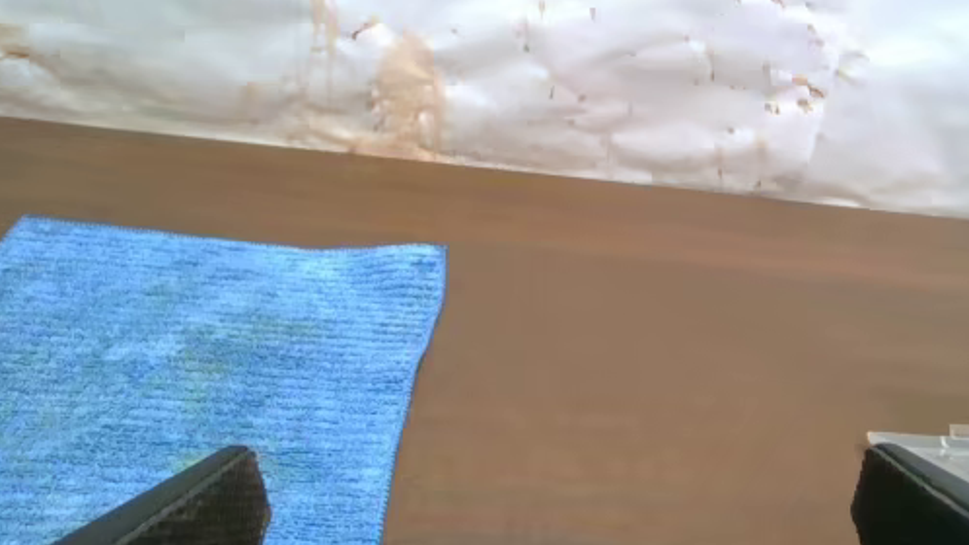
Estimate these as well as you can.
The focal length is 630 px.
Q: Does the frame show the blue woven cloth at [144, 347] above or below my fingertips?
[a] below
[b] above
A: b
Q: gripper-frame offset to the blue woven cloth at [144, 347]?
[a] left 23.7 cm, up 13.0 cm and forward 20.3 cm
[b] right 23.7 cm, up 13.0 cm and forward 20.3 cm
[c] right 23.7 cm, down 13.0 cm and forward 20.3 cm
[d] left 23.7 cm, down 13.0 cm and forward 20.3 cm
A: d
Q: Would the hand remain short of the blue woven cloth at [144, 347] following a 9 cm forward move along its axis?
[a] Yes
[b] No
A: a
